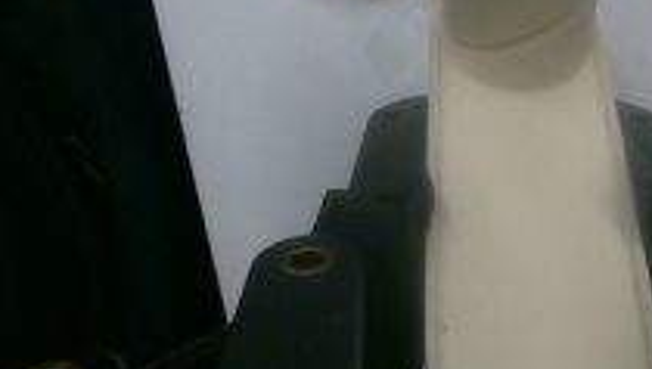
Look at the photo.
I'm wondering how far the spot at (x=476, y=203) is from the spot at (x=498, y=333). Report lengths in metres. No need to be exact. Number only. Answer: 0.02
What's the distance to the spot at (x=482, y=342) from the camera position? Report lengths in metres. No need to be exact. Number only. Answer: 0.08
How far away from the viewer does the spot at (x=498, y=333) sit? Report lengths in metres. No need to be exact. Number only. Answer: 0.08
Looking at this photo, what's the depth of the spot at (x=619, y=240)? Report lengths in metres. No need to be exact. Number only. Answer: 0.08
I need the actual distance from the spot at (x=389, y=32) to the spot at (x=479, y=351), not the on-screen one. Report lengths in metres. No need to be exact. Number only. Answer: 0.17
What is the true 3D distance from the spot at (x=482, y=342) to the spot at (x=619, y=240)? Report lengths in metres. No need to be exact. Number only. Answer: 0.02
